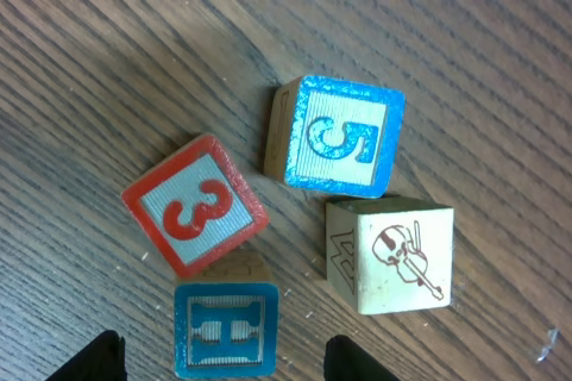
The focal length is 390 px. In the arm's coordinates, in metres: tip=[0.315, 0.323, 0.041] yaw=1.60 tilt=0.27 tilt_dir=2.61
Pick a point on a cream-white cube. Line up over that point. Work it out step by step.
Cream-white cube: at (389, 245)
Going straight down, the gripper lands at: (226, 324)
Error right in the picture: about 0.048 m
Error up in the picture: about 0.022 m
Picture right, in the arm's axes = (cos(yaw), sin(yaw)) = (cos(1.60), sin(1.60)) = (-0.029, 1.000)
Picture up, in the arm's axes = (-sin(yaw), cos(yaw)) = (-1.000, -0.029)
Move = error right * picture right + error up * picture up = 0.048 * (-0.029, 1.000) + 0.022 * (-1.000, -0.029) = (-0.023, 0.047) m
Goal = tip + move = (0.315, 0.323) + (-0.023, 0.047) = (0.292, 0.370) m
Length of the move = sqrt((-0.023)^2 + 0.047^2) = 0.052 m
Already lined up (within 0.02 m)? 0.052 >= 0.02, so no
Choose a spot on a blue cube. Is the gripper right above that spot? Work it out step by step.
Blue cube: at (337, 117)
Going straight down, the gripper lands at: (226, 324)
Error right in the picture: about 0.031 m
Error up in the picture: about 0.058 m
Picture right, in the arm's axes = (cos(yaw), sin(yaw)) = (cos(1.60), sin(1.60)) = (-0.029, 1.000)
Picture up, in the arm's axes = (-sin(yaw), cos(yaw)) = (-1.000, -0.029)
Move = error right * picture right + error up * picture up = 0.031 * (-0.029, 1.000) + 0.058 * (-1.000, -0.029) = (-0.059, 0.029) m
Goal = tip + move = (0.315, 0.323) + (-0.059, 0.029) = (0.256, 0.352) m
Length of the move = sqrt((-0.059)^2 + 0.029^2) = 0.066 m
Lined up (within 0.02 m)? 0.066 >= 0.02, so no
